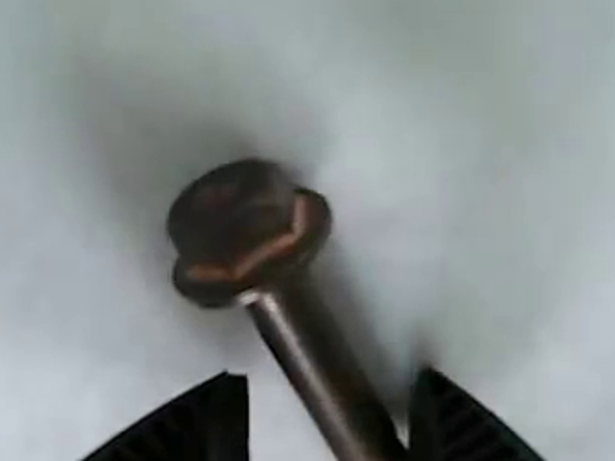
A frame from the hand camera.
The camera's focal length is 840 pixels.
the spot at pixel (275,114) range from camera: 10.8 cm
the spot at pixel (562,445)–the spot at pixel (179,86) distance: 8.0 cm
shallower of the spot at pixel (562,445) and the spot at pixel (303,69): the spot at pixel (303,69)
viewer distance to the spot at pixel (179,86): 10.7 cm
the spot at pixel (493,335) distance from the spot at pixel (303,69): 4.9 cm
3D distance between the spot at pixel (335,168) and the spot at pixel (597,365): 4.9 cm
